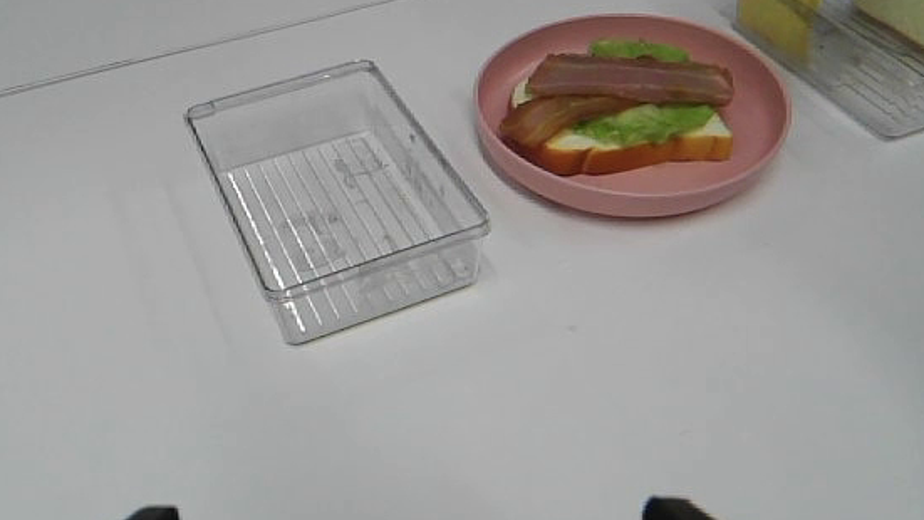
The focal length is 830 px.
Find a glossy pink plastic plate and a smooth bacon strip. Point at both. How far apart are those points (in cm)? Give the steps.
Glossy pink plastic plate: pixel (663, 190), depth: about 53.8 cm
Smooth bacon strip: pixel (633, 78), depth: about 54.6 cm
Difference in the image plane: about 7.7 cm
Depth difference = 54.6 - 53.8 = 0.8 cm
Total distance = sqrt(difference in the image plane^2 + depth difference^2) = sqrt(7.7^2 + 0.8^2) = 7.7 cm
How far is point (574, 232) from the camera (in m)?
0.523
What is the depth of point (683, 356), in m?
0.455
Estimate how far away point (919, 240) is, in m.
0.506
